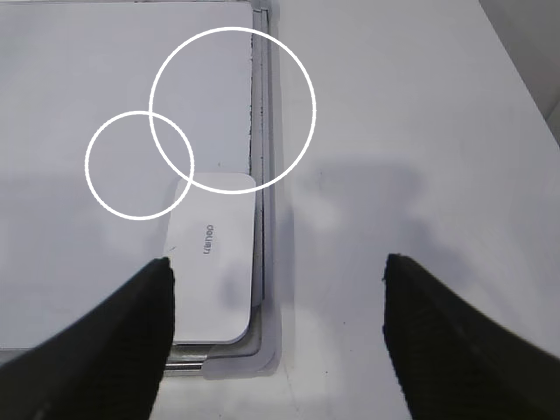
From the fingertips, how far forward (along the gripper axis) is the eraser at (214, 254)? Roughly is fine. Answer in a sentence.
The remaining forward travel before the fingers are even with the eraser at (214, 254) is 15 centimeters.
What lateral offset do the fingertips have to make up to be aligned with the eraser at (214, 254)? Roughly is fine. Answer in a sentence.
The horizontal offset in the image from the tool tip to the eraser at (214, 254) is 4 centimeters to the left.
